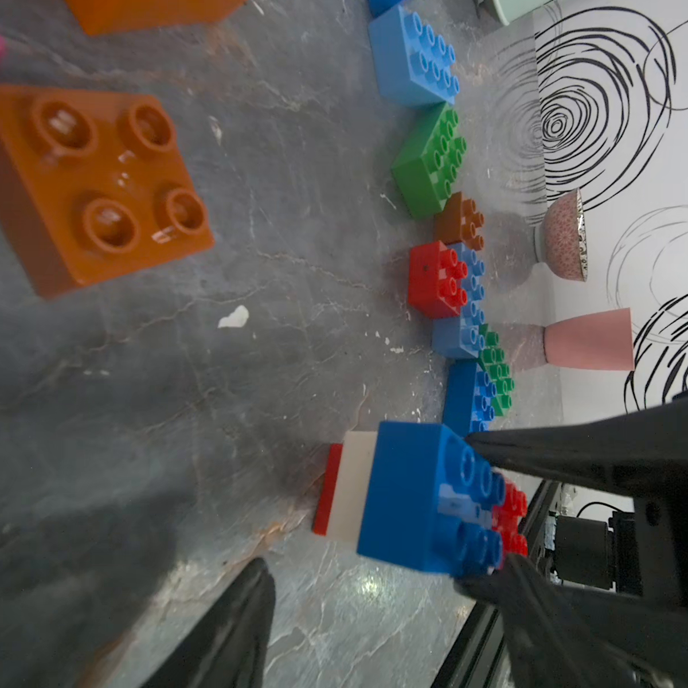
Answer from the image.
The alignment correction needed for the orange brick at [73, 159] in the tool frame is 0.054 metres to the left and 0.085 metres up.
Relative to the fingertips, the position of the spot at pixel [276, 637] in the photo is lower.
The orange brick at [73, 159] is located 0.102 metres from the end effector's fingertips.
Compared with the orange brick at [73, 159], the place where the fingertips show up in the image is lower.
